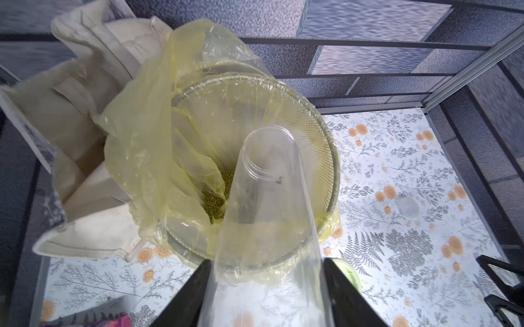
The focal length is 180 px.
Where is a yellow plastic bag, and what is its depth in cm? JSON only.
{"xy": [202, 94], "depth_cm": 24.5}
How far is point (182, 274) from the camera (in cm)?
38.9
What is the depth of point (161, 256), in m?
0.394
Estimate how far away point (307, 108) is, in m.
0.258
